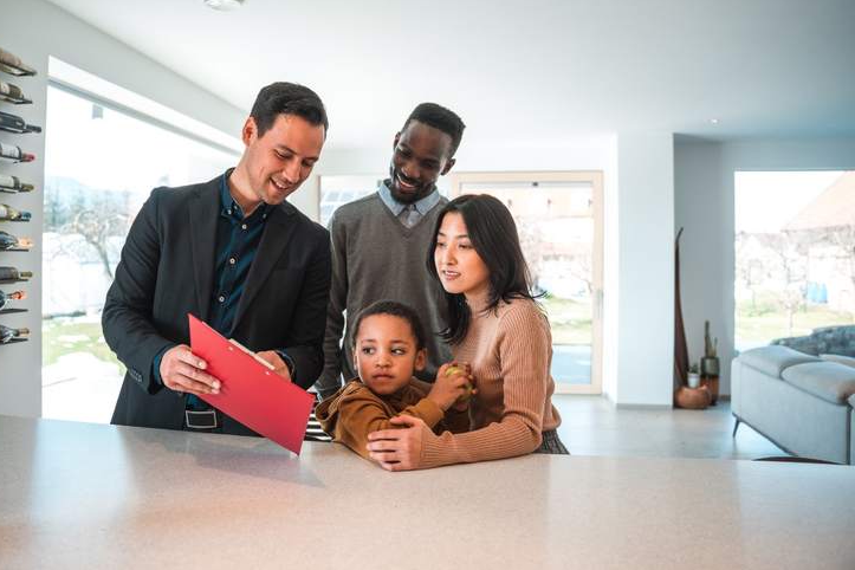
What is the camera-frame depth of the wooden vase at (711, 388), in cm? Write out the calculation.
Edges: (711, 374), (711, 405)
Real span across the line of sight ≈ 31.5 cm
Apparent span = 405 − 374 = 31 px
Focal length ≈ 720 px
Depth = focal length × real span ÷ apparent span = 720 × 31.5 ÷ 31 = 731.6 cm
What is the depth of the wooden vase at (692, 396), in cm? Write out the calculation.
Edges: (674, 397), (711, 397)
Real span across the line of sight ≈ 36.1 cm
Apparent span = 711 − 674 = 37 px
Depth = focal length × real span ÷ apparent span = 720 × 36.1 ÷ 37 = 702.5 cm
